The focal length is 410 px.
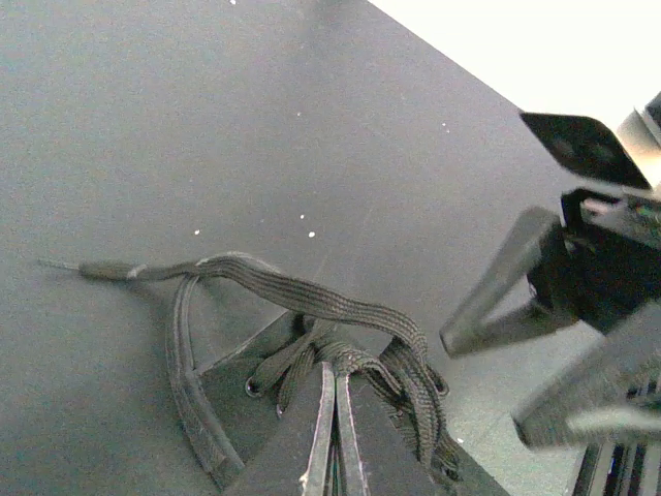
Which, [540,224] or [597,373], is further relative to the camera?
[540,224]

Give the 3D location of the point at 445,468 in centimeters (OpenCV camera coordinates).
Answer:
(4.1, 7.9, 14.5)

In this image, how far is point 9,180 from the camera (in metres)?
0.234

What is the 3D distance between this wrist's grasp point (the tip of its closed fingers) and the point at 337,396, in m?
0.017

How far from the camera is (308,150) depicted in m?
0.359

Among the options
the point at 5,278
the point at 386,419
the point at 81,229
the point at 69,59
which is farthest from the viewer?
the point at 69,59

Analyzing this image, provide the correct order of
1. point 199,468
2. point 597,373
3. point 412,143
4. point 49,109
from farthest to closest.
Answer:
point 412,143, point 49,109, point 199,468, point 597,373

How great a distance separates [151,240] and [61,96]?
0.480 ft

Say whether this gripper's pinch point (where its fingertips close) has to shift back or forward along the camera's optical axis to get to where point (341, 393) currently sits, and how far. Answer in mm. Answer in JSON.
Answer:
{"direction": "back", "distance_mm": 18}

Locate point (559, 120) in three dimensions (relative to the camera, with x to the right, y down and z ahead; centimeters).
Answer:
(8.7, -5.0, 15.3)

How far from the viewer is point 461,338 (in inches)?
7.46

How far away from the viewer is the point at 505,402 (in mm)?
260

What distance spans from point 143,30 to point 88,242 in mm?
265

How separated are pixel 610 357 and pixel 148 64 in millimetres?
393

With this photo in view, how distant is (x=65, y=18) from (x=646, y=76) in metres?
0.700

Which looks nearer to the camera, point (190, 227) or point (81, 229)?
point (81, 229)

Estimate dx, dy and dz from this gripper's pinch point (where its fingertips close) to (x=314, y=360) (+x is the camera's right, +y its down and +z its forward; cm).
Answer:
(-0.8, 1.4, 8.1)

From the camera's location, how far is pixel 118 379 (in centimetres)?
18.8

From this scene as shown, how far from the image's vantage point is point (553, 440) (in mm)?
132

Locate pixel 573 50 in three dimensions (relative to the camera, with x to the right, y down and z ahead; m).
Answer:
(0.359, -0.298, 0.594)

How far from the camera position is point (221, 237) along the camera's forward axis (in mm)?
264

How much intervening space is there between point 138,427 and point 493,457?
0.629 feet

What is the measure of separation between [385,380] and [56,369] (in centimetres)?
14.8

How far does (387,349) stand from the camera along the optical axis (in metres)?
0.163

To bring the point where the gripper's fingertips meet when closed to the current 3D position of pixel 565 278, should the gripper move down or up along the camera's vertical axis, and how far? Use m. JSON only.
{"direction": "up", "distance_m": 0.020}

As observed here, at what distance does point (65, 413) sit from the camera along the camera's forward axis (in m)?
0.173

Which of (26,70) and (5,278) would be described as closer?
(5,278)
